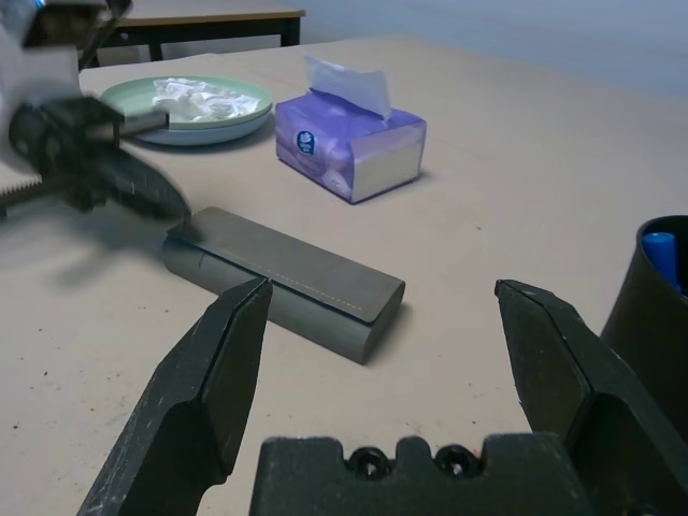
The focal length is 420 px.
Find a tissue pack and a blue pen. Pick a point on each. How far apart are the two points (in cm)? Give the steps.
Tissue pack: at (357, 151), depth ~ 35.7 cm
Blue pen: at (658, 244), depth ~ 15.4 cm
Difference across the image ~ 13.3 cm
Depth difference = 35.7 - 15.4 = 20.3 cm
Straight-line distance = sqrt(difference across the image**2 + depth difference**2) = sqrt(13.3**2 + 20.3**2) = 24.3 cm
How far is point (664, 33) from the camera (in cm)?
103.0
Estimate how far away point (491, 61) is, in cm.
100.9
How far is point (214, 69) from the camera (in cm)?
71.7
